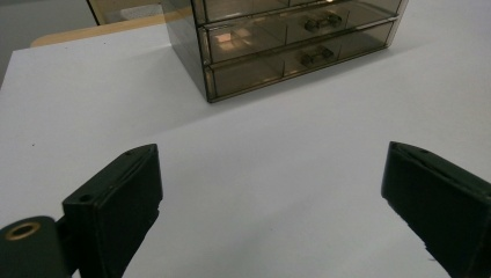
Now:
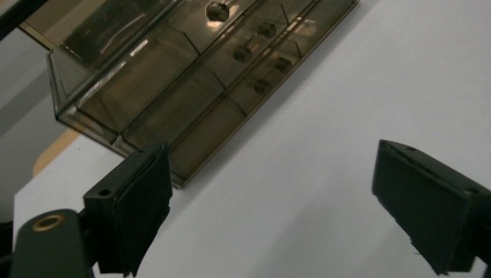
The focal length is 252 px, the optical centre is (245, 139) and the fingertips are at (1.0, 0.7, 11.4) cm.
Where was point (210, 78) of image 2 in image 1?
[282, 28]
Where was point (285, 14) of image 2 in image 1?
[347, 19]
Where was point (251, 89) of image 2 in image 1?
[297, 59]
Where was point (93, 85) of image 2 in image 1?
out of view
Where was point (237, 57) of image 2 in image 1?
[307, 26]
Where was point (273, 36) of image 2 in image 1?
[336, 29]
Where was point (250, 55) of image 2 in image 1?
[317, 30]
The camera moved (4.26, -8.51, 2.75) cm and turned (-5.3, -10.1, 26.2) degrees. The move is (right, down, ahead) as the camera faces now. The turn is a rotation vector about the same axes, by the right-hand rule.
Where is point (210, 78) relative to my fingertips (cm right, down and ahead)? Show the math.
In image 1: (282, 28)
Lens distortion: small
Corrected for the turn = (282, 28) rotated by (5.3, 10.1, -26.2) degrees = (267, -19)
Shift in y = -19 - 78 = -97 px
Pixels from centre = -19 - 139 = -158 px
Depth = (focal length · move down - pixels from centre · move ahead) / shift = (252 · (-8.51) - (-158) · 2.75) / (-97) = (-2144.52 - (-434.5)) / (-97) = -1710.02 / (-97) = 17.6 cm
Right of the camera = (x - centre x) · depth / focal length = (210 - 245) · 17.6 / 252 = -2.4 cm
Down from the camera = (y - centre y) · depth / focal length = (78 - 139) · 17.6 / 252 = -4.3 cm
Offset = (right, down, depth) - fingertips = (-2.4, -4.3, 17.6) - (1.0, 0.7, 11.4) = (-3.4, -5.0, 6.2) cm
Between the fingers? no
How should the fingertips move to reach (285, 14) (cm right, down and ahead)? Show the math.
In image 1: (347, 19)
Lens distortion: small
Corrected for the turn = (347, 19) rotated by (5.3, 10.1, -26.2) degrees = (329, -69)
Shift in y = -69 - 14 = -83 px
Pixels from centre = -69 - 139 = -208 px
Depth = (focal length · move down - pixels from centre · move ahead) / shift = (252 · (-8.51) - (-208) · 2.75) / (-83) = (-2144.52 - (-572)) / (-83) = -1572.52 / (-83) = 18.9 cm
Right of the camera = (x - centre x) · depth / focal length = (285 - 245) · 18.9 / 252 = 3.0 cm
Down from the camera = (y - centre y) · depth / focal length = (14 - 139) · 18.9 / 252 = -9.4 cm
Offset = (right, down, depth) - fingertips = (3.0, -9.4, 18.9) - (1.0, 0.7, 11.4) = (2.0, -10.1, 7.5) cm
Between the fingers? no
